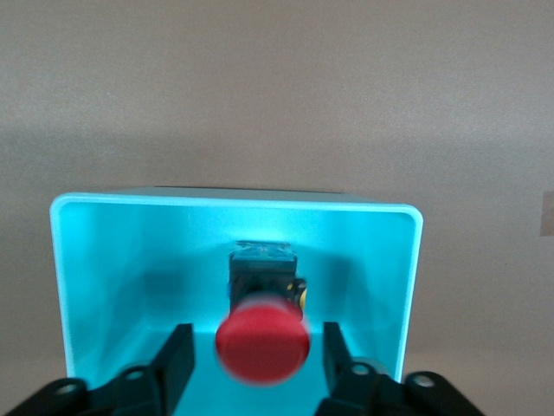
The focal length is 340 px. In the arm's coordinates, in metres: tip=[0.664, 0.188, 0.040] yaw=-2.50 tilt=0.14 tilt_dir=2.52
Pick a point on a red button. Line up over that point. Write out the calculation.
Red button: pixel (262, 341)
Spot straight below the gripper: (258, 338)
Error right in the image ~ 0.003 m
Error up in the image ~ 0.021 m
Image right, in the arm's axes = (cos(yaw), sin(yaw)) = (cos(-2.50), sin(-2.50)) = (-0.801, -0.598)
Image up, in the arm's axes = (-sin(yaw), cos(yaw)) = (0.598, -0.801)
Move = error right * image right + error up * image up = 0.003 * (-0.801, -0.598) + 0.021 * (0.598, -0.801) = (0.010, -0.019) m
Target = tip + move = (0.664, 0.188) + (0.010, -0.019) = (0.674, 0.169) m
Length of the move = sqrt(0.010**2 + (-0.019)**2) = 0.021 m
Lined up to begin with (within 0.02 m)? 0.021 >= 0.02, so no
